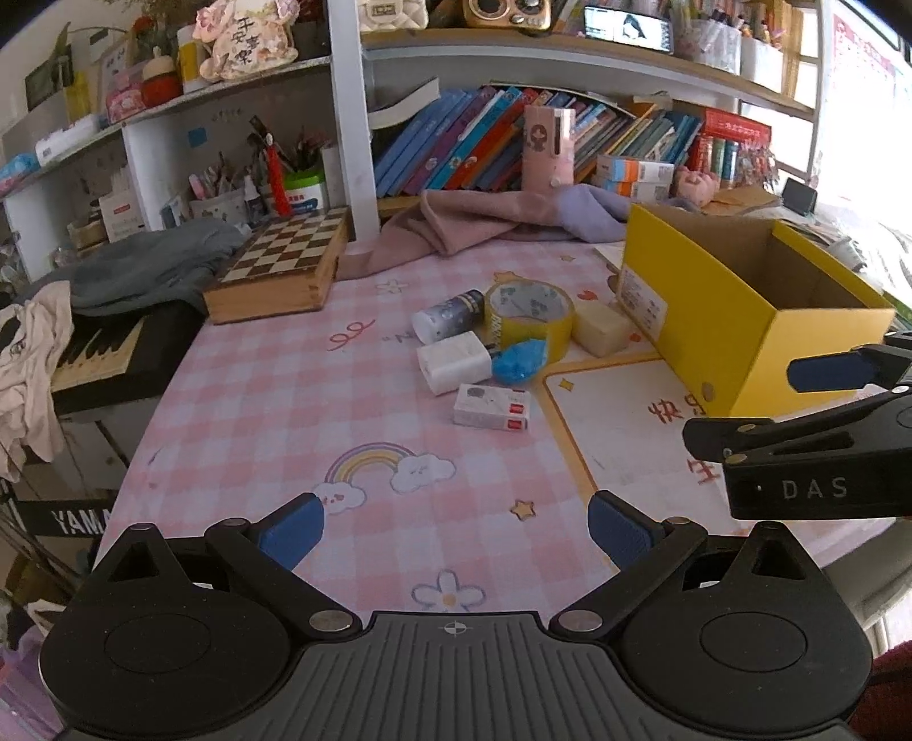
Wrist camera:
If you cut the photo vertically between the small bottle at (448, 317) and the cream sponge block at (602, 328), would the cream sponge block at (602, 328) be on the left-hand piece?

no

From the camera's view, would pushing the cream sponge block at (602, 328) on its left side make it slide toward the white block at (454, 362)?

no

